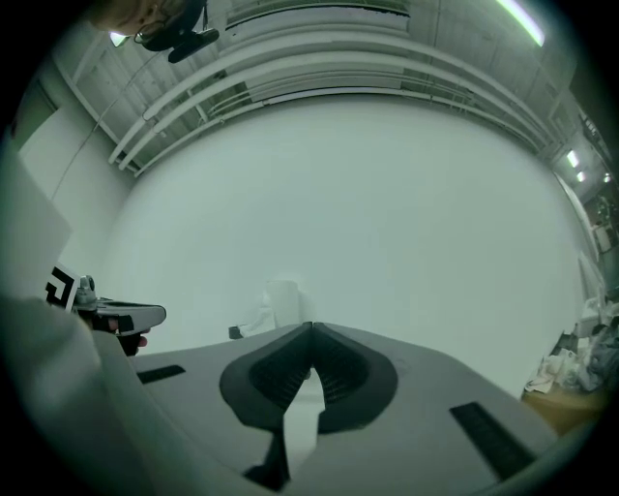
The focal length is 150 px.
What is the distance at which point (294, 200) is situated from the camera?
479mm

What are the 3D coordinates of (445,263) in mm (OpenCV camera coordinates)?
(378, 47, 324)

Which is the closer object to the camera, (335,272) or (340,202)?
(335,272)

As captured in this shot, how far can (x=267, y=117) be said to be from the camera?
885 millimetres

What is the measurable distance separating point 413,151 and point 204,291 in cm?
100.7

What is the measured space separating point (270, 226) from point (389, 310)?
40.8 centimetres

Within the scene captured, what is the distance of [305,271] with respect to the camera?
14.83 inches

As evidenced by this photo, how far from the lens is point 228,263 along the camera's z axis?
1.383 feet

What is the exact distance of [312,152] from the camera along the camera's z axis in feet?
1.914

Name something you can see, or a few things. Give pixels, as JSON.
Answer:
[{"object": "roll", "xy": [280, 303]}]

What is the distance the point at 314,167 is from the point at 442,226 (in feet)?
1.648

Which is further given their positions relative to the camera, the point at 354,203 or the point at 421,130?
the point at 421,130

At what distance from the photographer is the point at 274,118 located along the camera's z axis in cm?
85.0

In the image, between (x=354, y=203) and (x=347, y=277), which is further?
(x=354, y=203)

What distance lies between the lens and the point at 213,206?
0.546 metres

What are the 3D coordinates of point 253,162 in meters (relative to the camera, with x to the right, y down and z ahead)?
(-0.278, -0.414, 0.628)

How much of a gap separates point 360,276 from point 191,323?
540 millimetres

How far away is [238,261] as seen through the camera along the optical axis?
1.373 feet
